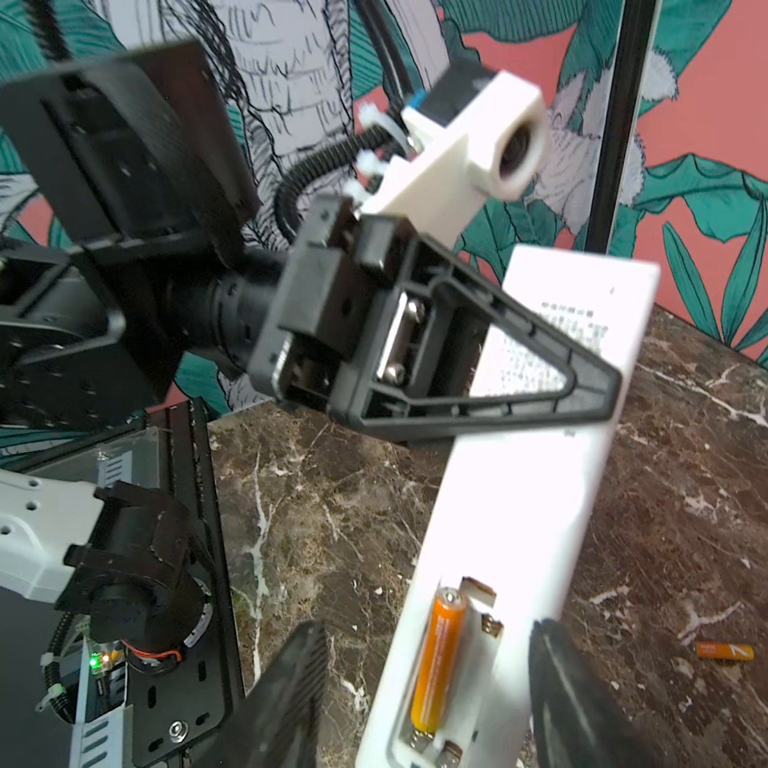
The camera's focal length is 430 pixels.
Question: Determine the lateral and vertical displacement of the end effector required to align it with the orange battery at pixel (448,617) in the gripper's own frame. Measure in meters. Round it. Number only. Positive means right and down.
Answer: 0.01, 0.03

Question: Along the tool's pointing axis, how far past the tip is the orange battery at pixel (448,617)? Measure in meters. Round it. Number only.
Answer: 0.03

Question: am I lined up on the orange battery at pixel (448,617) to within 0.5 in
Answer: no

